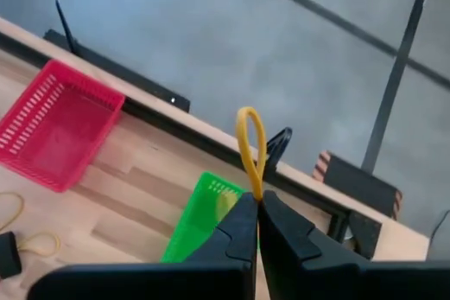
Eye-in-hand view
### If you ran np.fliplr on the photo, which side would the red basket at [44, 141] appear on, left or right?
Right

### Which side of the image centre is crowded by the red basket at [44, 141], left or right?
Left

